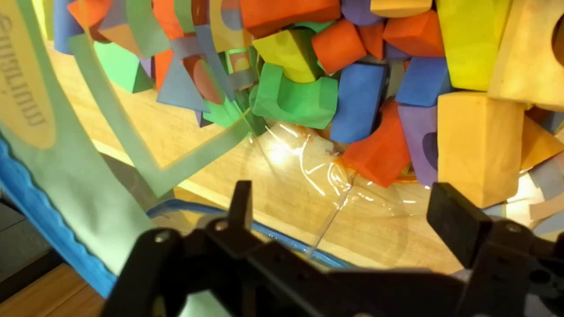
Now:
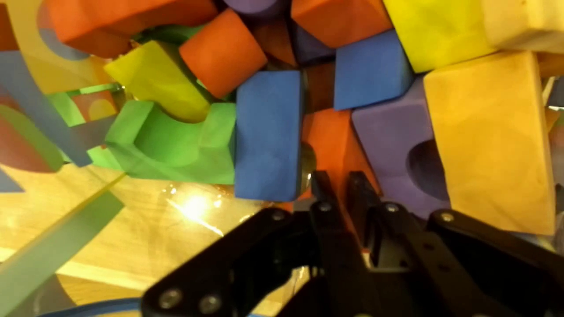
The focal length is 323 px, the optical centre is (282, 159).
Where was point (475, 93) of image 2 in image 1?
[494, 136]
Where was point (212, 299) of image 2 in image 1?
on the gripper
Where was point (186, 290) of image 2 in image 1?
on the gripper
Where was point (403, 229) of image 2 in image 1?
on the gripper
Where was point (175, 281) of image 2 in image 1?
on the gripper
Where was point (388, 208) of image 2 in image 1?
on the gripper
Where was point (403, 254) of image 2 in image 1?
on the gripper
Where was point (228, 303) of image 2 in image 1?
on the gripper
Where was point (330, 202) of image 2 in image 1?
on the gripper
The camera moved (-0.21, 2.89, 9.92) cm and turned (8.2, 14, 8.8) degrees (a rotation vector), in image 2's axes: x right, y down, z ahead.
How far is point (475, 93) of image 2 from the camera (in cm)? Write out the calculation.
In image 1: (494, 136)
Lens distortion: small
Corrected for the turn = (494, 136) rotated by (-8.2, -14, -8.8) degrees = (393, 160)
Parallax in x = 393 − 475 = -82 px
Pixels from centre = 393 − 282 = 111 px
Depth = (focal length × move right − pixels from centre × move ahead) ÷ parallax = (323 × (-0.21) − 111 × 9.92) ÷ (-82) = (-67.83 − 1101.12) ÷ (-82) = -1168.95 ÷ (-82) = 14.3 cm
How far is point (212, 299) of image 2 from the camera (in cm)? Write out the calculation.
In image 1: it moves with the camera, so can't triangulate
Estimated depth ≈ 8.3 cm
